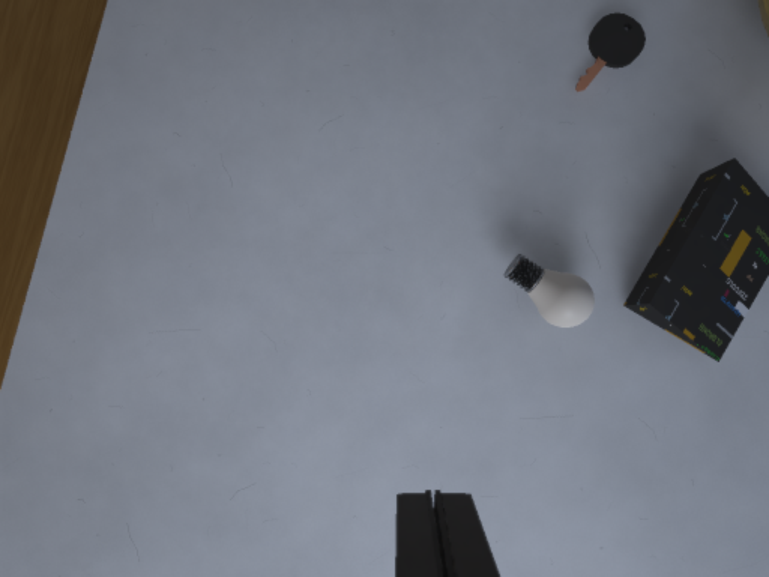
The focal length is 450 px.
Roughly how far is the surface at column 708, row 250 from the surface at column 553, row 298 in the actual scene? 77 millimetres
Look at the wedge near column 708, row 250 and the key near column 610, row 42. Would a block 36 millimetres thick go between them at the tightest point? Yes
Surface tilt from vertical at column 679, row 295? 66 deg
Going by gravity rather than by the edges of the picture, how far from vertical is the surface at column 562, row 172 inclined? 90 deg
